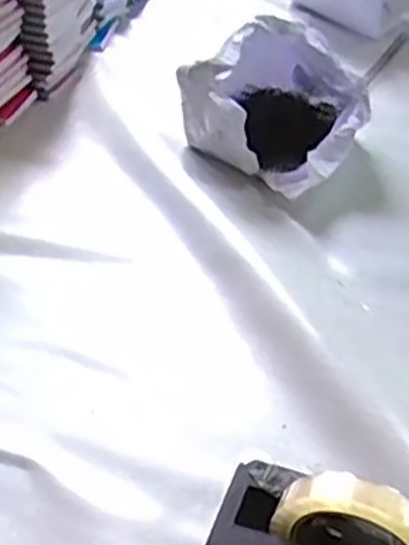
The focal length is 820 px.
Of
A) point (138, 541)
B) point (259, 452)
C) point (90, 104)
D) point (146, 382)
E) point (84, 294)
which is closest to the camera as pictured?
point (138, 541)

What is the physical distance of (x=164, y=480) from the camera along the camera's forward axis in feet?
2.047

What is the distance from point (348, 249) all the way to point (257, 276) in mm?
107

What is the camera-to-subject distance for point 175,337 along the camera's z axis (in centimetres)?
74.3

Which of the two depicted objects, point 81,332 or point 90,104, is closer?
point 81,332

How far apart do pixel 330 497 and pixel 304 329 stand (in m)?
0.301

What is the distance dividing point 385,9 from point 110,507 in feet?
2.865

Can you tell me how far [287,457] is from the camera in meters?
0.637

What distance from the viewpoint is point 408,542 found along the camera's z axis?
0.446 m

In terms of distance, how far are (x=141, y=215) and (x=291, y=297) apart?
0.645 feet

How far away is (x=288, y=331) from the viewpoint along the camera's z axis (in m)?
0.741

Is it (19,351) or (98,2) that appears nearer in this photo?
(19,351)

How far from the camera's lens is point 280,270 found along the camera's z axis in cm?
81.2

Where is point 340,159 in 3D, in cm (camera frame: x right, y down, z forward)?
(14.9, -12.3, 90.8)

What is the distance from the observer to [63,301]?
795 millimetres

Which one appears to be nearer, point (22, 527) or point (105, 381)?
point (22, 527)

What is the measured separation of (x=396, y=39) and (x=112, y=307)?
0.656 metres

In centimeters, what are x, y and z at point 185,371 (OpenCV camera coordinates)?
(-1.7, 8.6, 71.0)

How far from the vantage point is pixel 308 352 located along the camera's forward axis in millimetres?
717

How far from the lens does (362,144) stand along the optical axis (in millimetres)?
1011

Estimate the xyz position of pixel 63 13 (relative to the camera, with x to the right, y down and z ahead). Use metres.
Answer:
(-0.175, -0.322, 1.082)

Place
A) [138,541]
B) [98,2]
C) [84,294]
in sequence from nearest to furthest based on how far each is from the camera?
[138,541] < [84,294] < [98,2]

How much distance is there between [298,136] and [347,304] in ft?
1.139
